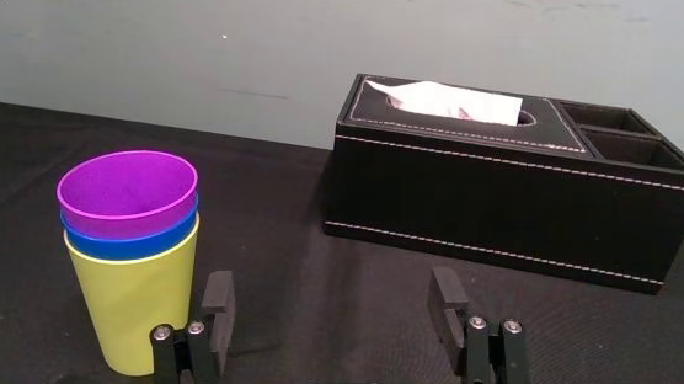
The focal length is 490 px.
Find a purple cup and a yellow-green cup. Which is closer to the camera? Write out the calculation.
Purple cup: at (131, 195), depth ≈ 26.0 cm
Yellow-green cup: at (137, 294), depth ≈ 22.2 cm
Depths: 22.2 < 26.0
Answer: yellow-green cup
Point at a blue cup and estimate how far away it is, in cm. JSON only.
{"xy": [115, 250], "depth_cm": 20.9}
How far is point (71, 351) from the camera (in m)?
0.264
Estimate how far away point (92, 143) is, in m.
0.494
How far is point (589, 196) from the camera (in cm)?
31.8
